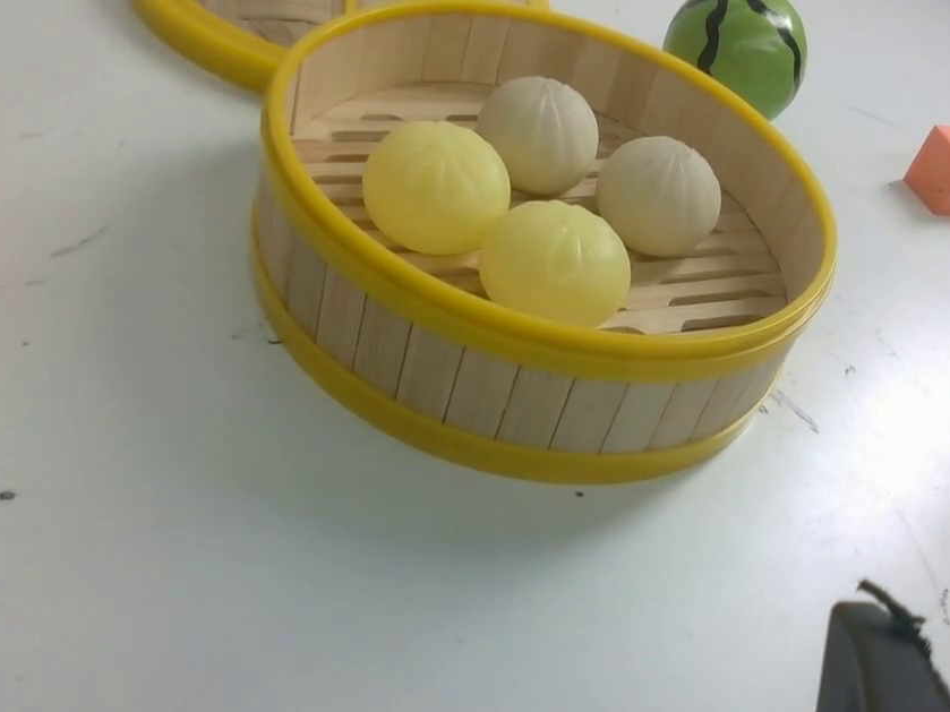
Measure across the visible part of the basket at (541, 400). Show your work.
True size ≈ 19.4 cm
Edge pixels: (263, 156), (798, 334)
Apparent size = √((798 - 263)² + (334 - 156)²) = 564 px
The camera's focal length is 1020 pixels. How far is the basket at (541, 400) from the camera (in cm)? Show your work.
Depth = focal length × true size / apparent size = 1020 × 19.4 / 564 = 35.1 cm
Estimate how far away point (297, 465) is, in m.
0.33
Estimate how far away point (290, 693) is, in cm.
28.0
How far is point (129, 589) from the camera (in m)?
0.29
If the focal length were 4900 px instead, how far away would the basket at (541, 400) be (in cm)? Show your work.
Depth = focal length × true size / apparent size = 4900 × 19.4 / 564 = 168.5 cm
